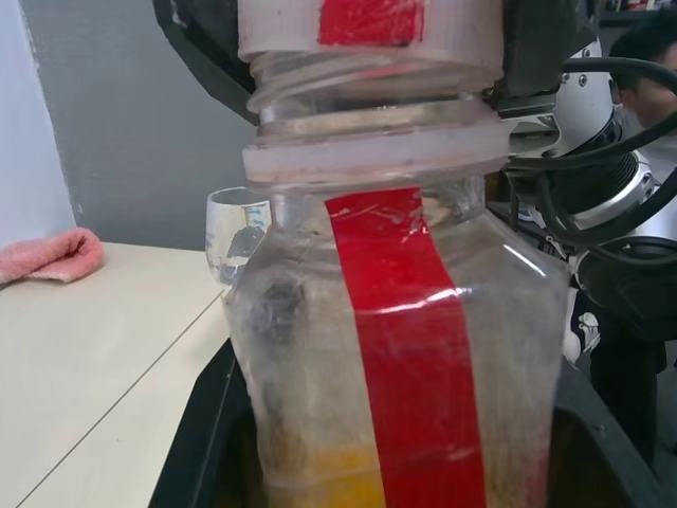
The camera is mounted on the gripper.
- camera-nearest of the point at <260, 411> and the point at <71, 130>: The point at <260, 411>
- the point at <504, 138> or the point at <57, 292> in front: The point at <504, 138>
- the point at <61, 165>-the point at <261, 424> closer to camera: The point at <261, 424>
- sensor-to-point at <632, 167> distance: 236 mm
